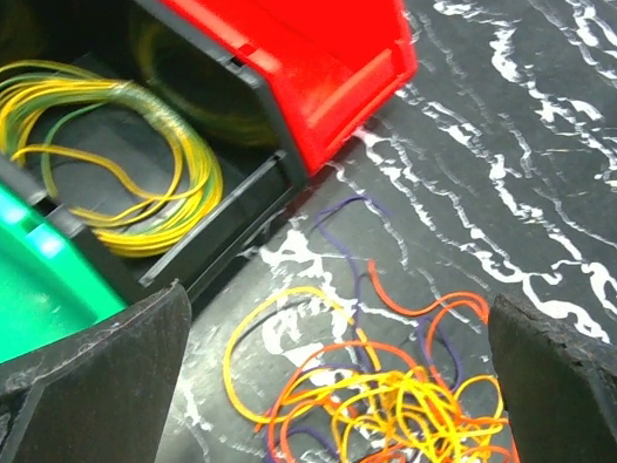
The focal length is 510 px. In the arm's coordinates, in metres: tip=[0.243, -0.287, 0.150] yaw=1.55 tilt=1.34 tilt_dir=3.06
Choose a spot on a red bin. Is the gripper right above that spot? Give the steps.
Red bin: pixel (302, 11)
Going straight down, the gripper lands at: (276, 385)
Error right in the image ≈ 0.000 m
Error up in the image ≈ 0.255 m
Image right, in the arm's axes = (cos(yaw), sin(yaw)) = (cos(1.55), sin(1.55)) = (0.021, 1.000)
Image up, in the arm's axes = (-sin(yaw), cos(yaw)) = (-1.000, 0.021)
Move = error right × image right + error up × image up = 0.000 × (0.021, 1.000) + 0.255 × (-1.000, 0.021) = (-0.255, 0.005) m
New position = tip + move = (0.243, -0.287) + (-0.255, 0.005) = (-0.012, -0.282) m
Distance to move = √((-0.255)² + 0.005²) = 0.255 m
Lined up (within 0.02 m)? 0.255 ≥ 0.02, so no
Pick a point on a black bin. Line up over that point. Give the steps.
Black bin: pixel (25, 7)
Going straight down, the gripper lands at: (276, 385)
Error right in the image ≈ -0.152 m
Error up in the image ≈ 0.180 m
Image right, in the arm's axes = (cos(yaw), sin(yaw)) = (cos(1.55), sin(1.55)) = (0.021, 1.000)
Image up, in the arm's axes = (-sin(yaw), cos(yaw)) = (-1.000, 0.021)
Move = error right × image right + error up × image up = -0.152 × (0.021, 1.000) + 0.180 × (-1.000, 0.021) = (-0.183, -0.148) m
New position = tip + move = (0.243, -0.287) + (-0.183, -0.148) = (0.060, -0.435) m
Distance to move = √((-0.183)² + (-0.148)²) = 0.235 m
Lined up before the move (within 0.02 m)? 0.235 ≥ 0.02, so no
